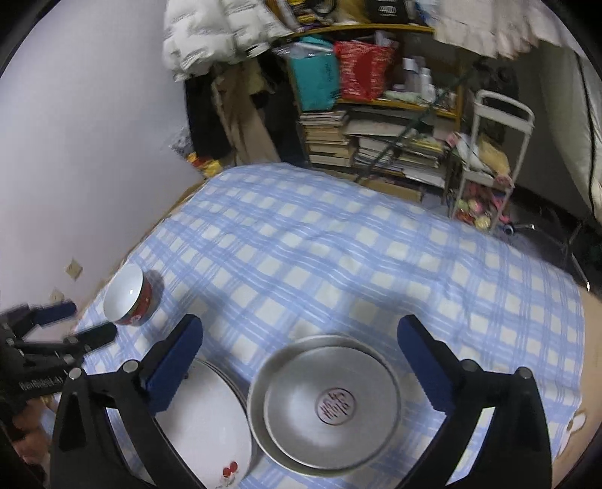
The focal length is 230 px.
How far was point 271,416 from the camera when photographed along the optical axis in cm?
18.0

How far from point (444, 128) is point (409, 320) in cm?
93.9

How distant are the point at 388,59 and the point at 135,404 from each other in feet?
3.298

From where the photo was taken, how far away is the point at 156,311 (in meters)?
0.314

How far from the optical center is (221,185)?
20.54 inches

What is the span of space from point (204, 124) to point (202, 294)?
0.909 m

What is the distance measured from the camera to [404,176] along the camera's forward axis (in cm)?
90.5

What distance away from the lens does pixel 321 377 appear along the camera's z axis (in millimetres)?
205

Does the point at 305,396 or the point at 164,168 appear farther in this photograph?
the point at 164,168

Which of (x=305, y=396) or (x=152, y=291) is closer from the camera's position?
(x=305, y=396)

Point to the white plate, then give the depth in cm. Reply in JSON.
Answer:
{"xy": [203, 425], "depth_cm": 19.8}

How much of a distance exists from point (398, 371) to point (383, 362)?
54 mm

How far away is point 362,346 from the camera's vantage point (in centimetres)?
18.8

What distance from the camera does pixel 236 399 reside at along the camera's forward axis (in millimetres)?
197

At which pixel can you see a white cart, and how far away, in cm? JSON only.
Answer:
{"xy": [489, 169], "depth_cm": 52.1}

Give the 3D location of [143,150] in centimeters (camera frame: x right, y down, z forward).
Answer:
(-80.2, -51.0, 91.1)

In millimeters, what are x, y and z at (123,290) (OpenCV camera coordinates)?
(-324, 75, 330)

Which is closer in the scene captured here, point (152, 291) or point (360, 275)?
point (360, 275)

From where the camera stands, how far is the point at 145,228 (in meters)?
1.088
